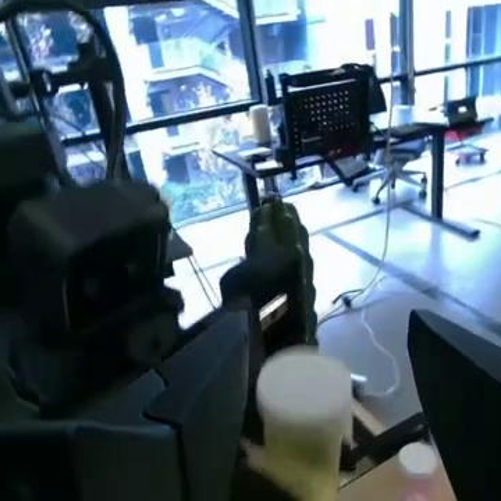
Input: From this vantage point, how far off is the white cap near [418, 459]? I need it in mm. A rough figure will do.
Output: Approx. 323 millimetres.
Input: In the gripper's own coordinates, how far up or down is the white cap near [418, 459] from its approach axis? I need it in mm. A rough figure will do.
Output: 199 millimetres down.
Input: side-to-side offset of the white cap near [418, 459] from fingertips
I need it in mm. A rough figure will do.
Output: 79 millimetres to the right.
